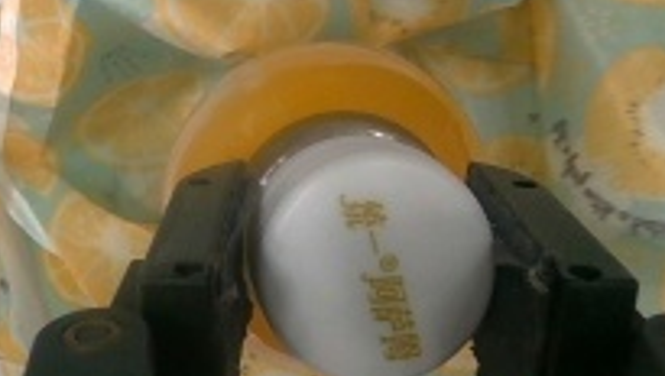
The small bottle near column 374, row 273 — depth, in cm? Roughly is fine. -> Roughly 9 cm from the viewpoint.
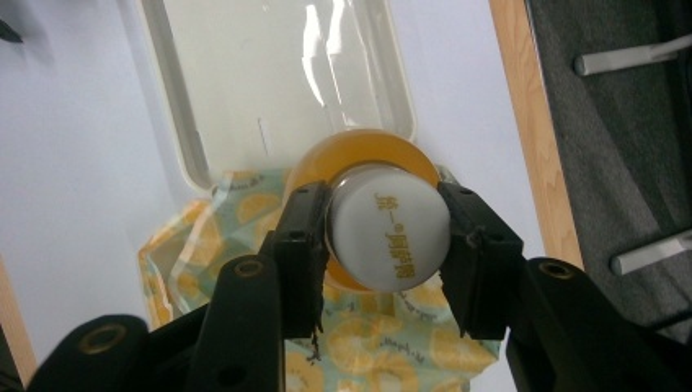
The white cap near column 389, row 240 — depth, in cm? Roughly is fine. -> Roughly 9 cm from the viewpoint.
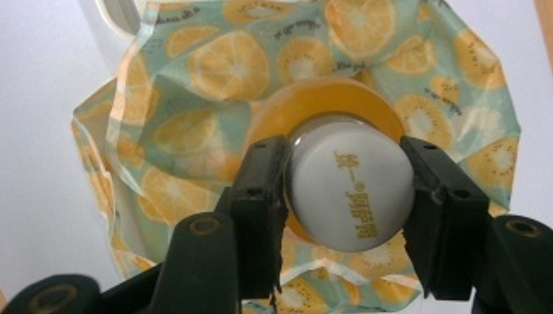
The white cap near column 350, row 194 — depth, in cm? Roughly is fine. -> Roughly 9 cm from the viewpoint.
